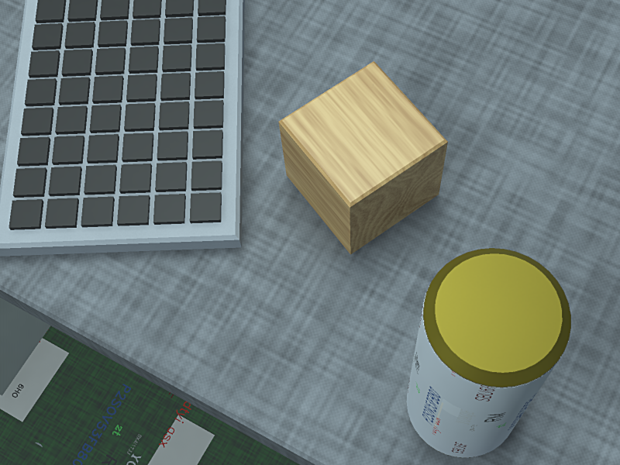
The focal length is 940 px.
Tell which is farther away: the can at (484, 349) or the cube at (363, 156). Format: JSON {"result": "cube"}
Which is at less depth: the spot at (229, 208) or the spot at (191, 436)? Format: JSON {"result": "spot at (229, 208)"}
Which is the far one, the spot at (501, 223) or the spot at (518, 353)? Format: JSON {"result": "spot at (501, 223)"}
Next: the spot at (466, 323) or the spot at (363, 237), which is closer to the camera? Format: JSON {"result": "spot at (466, 323)"}
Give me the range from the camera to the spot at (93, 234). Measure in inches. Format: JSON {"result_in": 19.2}
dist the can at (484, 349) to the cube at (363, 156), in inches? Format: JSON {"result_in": 5.8}
